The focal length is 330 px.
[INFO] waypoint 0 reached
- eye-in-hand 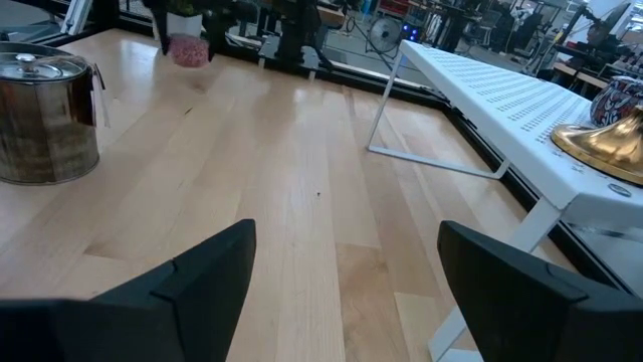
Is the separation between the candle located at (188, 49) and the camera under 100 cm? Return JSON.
{"value": true}
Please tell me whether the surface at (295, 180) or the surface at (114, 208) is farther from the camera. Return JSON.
{"value": "surface at (295, 180)"}
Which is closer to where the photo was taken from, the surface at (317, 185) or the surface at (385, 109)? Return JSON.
{"value": "surface at (317, 185)"}
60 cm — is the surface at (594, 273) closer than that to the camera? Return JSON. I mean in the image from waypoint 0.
{"value": true}
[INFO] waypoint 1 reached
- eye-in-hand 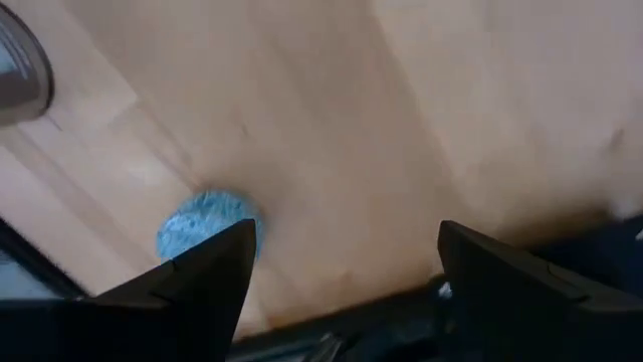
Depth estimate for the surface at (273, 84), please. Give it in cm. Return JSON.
{"value_cm": 17.7}
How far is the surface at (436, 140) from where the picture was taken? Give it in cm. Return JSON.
{"value_cm": 17.8}
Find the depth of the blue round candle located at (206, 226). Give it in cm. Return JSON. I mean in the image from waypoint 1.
{"value_cm": 18.5}
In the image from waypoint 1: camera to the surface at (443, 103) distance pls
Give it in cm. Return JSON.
{"value_cm": 16.9}
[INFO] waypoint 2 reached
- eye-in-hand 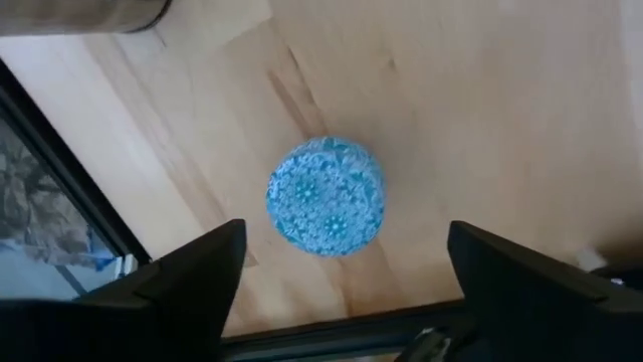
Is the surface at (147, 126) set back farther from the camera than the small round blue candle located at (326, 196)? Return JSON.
{"value": true}
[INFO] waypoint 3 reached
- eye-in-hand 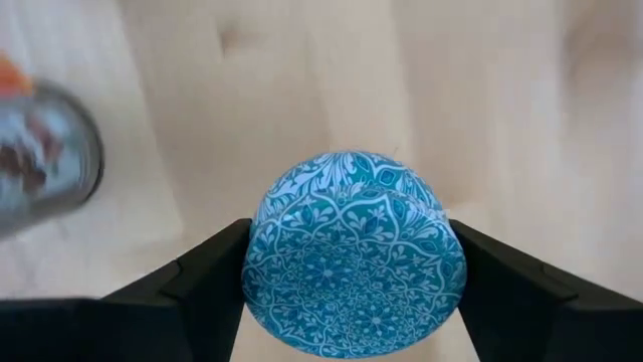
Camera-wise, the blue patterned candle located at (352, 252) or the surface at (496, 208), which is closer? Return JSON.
{"value": "blue patterned candle located at (352, 252)"}
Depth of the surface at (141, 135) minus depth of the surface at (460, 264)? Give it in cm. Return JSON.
{"value_cm": 9.5}
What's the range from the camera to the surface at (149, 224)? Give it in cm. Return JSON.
{"value_cm": 18.6}
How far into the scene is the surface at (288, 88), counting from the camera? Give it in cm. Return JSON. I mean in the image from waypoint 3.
{"value_cm": 17.6}
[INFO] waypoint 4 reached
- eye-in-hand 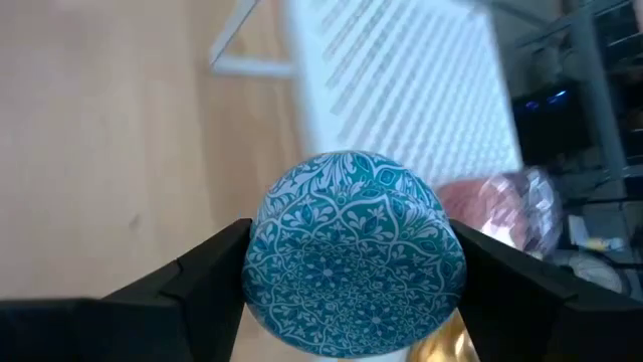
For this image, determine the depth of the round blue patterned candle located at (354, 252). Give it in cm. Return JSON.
{"value_cm": 7.9}
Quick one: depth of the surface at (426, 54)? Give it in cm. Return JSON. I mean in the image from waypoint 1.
{"value_cm": 15.9}
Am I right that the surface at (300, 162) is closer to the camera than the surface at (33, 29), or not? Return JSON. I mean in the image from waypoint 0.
{"value": true}
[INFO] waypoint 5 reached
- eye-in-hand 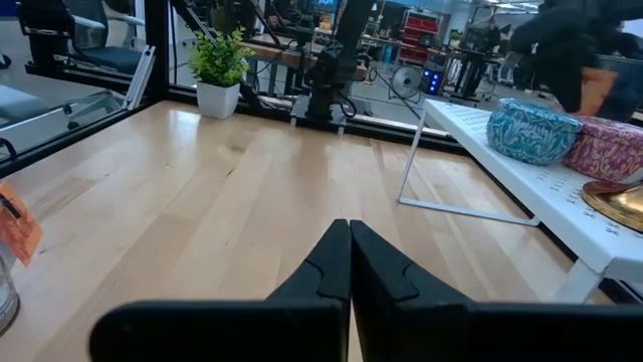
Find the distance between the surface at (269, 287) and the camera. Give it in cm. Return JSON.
{"value_cm": 29.2}
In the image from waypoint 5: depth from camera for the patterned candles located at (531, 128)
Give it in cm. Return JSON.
{"value_cm": 23.8}
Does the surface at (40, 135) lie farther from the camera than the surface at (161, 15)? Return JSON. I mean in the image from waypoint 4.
{"value": false}
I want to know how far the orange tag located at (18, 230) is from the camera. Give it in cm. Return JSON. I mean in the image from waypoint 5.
{"value_cm": 20.5}
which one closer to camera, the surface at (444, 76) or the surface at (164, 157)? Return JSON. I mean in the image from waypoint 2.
{"value": "surface at (444, 76)"}
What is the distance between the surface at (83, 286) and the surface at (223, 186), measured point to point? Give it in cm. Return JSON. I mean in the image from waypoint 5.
{"value_cm": 20.1}
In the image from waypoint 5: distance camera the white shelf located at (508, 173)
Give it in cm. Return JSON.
{"value_cm": 23.0}
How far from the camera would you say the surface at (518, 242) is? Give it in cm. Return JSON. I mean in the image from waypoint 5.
{"value_cm": 44.4}
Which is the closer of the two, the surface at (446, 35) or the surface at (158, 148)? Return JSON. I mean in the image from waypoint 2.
{"value": "surface at (446, 35)"}
